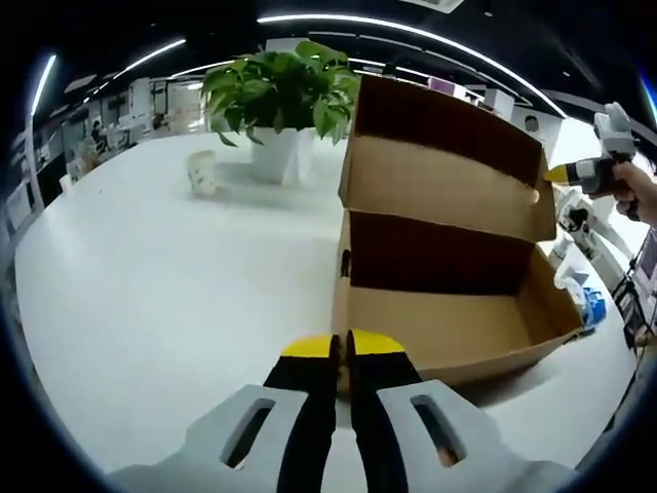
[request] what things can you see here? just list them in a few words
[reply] open cardboard box, potted plant, paper cup, white table, two grippers, a hand
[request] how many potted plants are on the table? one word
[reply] one
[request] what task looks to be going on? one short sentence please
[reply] someone seems to be opening or closing the lid of a cardboard box with hand-held grippers.
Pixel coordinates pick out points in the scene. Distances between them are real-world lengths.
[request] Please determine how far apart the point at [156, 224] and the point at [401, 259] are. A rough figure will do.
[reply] Around 0.41 metres.
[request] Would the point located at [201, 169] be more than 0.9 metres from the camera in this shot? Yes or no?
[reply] no
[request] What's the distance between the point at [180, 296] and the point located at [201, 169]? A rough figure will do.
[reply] Just about 0.27 metres.
